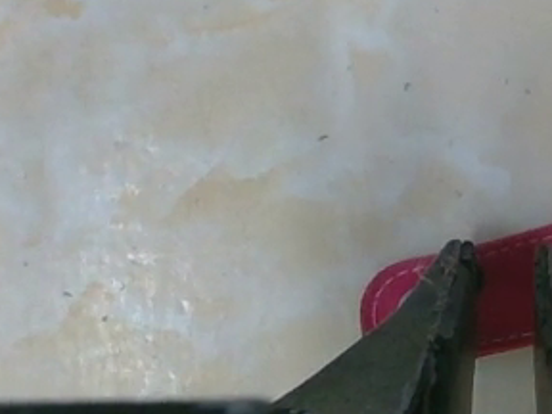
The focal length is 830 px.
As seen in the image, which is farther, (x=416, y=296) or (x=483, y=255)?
(x=483, y=255)

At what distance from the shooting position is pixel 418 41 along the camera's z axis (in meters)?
0.15

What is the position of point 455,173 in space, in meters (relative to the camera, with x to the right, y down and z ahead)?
(0.033, -0.006, 0.152)

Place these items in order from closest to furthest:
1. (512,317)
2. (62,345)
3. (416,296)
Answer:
(416,296), (512,317), (62,345)

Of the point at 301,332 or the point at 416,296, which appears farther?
the point at 301,332

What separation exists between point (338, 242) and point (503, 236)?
3.1 cm

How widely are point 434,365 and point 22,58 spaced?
11.6cm

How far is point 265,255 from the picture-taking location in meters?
0.16

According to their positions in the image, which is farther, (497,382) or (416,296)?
(497,382)

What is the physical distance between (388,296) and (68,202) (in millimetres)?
63

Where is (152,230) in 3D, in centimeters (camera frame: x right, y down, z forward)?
(-2.2, 0.4, 16.8)

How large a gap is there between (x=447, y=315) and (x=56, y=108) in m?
0.10

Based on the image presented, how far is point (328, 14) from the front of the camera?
0.16 meters

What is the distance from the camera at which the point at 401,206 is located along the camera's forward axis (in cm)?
15.5

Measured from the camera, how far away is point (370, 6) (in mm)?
155

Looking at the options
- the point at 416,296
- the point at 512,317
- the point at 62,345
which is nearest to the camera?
the point at 416,296

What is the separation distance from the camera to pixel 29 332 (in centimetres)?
17.5

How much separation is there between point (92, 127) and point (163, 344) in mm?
43

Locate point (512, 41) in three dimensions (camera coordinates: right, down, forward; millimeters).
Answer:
(43, -31, 148)

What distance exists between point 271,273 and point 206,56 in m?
0.04

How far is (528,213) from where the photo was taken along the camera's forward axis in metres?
0.15

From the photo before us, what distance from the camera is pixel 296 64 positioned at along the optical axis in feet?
0.52

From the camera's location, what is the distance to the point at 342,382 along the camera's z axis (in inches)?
3.32
